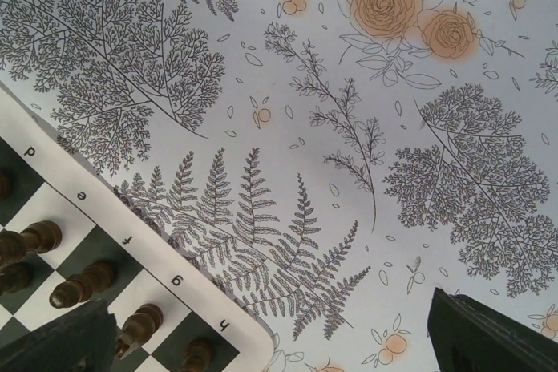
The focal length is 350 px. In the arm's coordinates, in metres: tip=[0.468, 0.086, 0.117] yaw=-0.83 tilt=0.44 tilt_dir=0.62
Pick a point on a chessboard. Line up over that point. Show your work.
Chessboard: at (2, 144)
Spot straight below the gripper: (272, 252)
Offset right in the picture ≈ -0.154 m
Offset up in the picture ≈ 0.065 m
Picture right, in the arm's axes = (cos(yaw), sin(yaw)) = (cos(-0.83), sin(-0.83)) = (0.675, -0.738)
Picture up, in the arm's axes = (-sin(yaw), cos(yaw)) = (0.738, 0.675)
Move = offset right · picture right + offset up · picture up = -0.154 · (0.675, -0.738) + 0.065 · (0.738, 0.675) = (-0.056, 0.158) m
Target = tip + move = (0.468, 0.086) + (-0.056, 0.158) = (0.412, 0.244) m
Distance to move = √((-0.056)² + 0.158²) = 0.168 m
Lined up before moving (within 0.02 m)? 0.168 ≥ 0.02, so no
